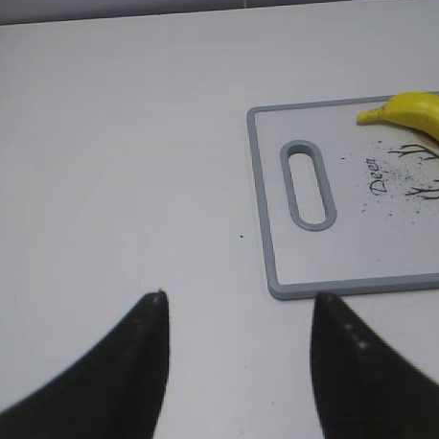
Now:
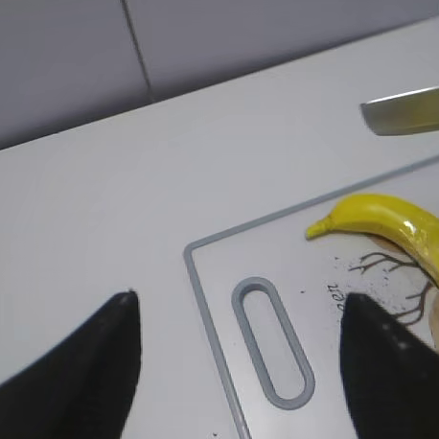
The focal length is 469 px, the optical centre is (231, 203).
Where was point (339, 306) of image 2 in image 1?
[372, 175]
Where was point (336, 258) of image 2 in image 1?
[380, 141]
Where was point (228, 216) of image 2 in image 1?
[292, 97]
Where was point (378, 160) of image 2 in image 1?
[438, 84]
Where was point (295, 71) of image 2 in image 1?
[381, 7]
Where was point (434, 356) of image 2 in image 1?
on the gripper
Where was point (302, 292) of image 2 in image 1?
[342, 159]
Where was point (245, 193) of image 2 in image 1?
[312, 84]
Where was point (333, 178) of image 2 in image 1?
[393, 89]
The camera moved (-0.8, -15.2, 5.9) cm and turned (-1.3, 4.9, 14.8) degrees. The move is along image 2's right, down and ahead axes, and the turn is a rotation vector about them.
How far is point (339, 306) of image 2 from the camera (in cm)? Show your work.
Same point in image 1: (372, 175)
Lens distortion: small
Corrected for the turn = (372, 175) rotated by (1.3, -4.9, -14.8) degrees = (317, 136)
Shift in y = 136 − 306 = -170 px
Pixels from centre = 136 − 203 = -67 px
Depth = (focal length × move down − pixels from centre × move ahead) ÷ shift = (469 × (-15.2) − (-67) × 5.9) ÷ (-170) = (-7128.8 − (-395.3)) ÷ (-170) = -6733.5 ÷ (-170) = 39.6 cm
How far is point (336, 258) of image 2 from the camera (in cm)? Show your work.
Same point in image 1: (380, 141)
Lens distortion: small
Corrected for the turn = (380, 141) rotated by (1.3, -4.9, -14.8) degrees = (316, 101)
Shift in y = 101 − 258 = -157 px
Pixels from centre = 101 − 203 = -102 px
Depth = (focal length × move down − pixels from centre × move ahead) ÷ shift = (469 × (-15.2) − (-102) × 5.9) ÷ (-157) = (-7128.8 − (-601.8)) ÷ (-157) = -6527 ÷ (-157) = 41.6 cm
